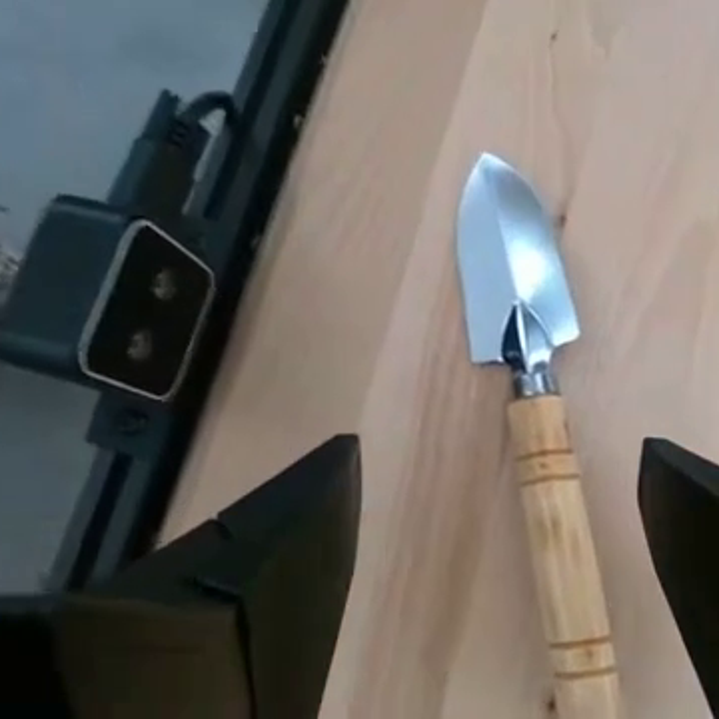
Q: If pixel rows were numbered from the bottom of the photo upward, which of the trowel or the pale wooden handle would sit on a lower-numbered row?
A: the pale wooden handle
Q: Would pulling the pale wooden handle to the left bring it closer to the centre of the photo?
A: yes
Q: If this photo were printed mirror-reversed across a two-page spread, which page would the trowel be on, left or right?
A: left
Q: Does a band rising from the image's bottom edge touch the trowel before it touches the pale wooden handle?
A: no
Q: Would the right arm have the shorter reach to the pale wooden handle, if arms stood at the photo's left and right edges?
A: yes
